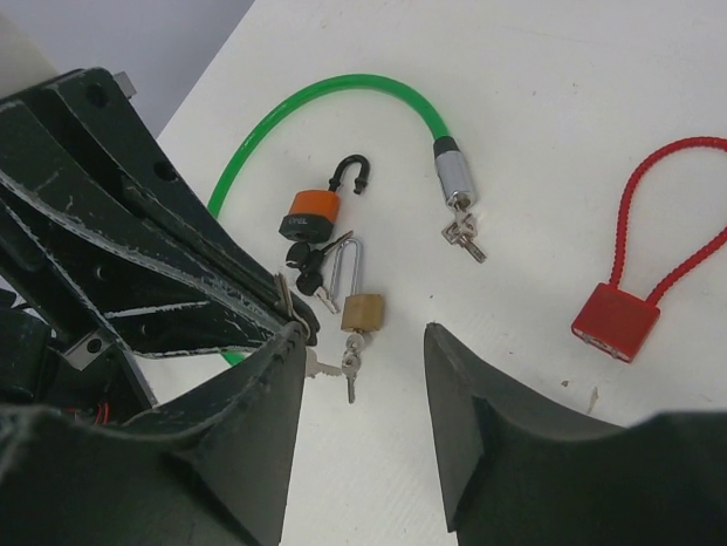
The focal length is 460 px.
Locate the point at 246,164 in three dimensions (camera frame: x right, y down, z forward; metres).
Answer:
(-0.125, -0.116, 0.490)

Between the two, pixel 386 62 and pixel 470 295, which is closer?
pixel 470 295

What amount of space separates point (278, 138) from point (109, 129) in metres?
0.33

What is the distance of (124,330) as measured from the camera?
181 millimetres

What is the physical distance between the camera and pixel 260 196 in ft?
1.50

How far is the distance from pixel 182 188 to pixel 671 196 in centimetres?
26.3

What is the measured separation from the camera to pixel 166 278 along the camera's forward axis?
6.63 inches

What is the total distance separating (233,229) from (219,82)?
0.795 ft

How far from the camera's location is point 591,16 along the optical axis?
1.088ft

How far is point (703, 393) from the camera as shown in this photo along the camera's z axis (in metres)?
0.22

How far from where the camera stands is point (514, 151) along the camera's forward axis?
32.5cm

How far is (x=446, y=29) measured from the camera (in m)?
0.41

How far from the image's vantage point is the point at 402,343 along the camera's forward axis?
1.040 feet

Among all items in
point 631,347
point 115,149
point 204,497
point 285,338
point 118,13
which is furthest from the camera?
point 118,13

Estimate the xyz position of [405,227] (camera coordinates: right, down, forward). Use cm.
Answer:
(3.2, -3.5, 35.1)

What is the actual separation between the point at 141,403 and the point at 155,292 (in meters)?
0.31

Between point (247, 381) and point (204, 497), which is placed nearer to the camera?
point (204, 497)

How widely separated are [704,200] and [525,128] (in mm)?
125

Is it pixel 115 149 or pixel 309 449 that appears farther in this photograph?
pixel 309 449

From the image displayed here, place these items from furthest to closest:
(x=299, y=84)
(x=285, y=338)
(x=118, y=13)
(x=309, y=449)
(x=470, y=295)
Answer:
1. (x=118, y=13)
2. (x=299, y=84)
3. (x=309, y=449)
4. (x=470, y=295)
5. (x=285, y=338)

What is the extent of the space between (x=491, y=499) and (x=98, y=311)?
0.16m

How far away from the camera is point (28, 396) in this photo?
369mm

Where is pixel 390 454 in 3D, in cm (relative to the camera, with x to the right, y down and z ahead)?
(1.7, 11.7, 29.3)
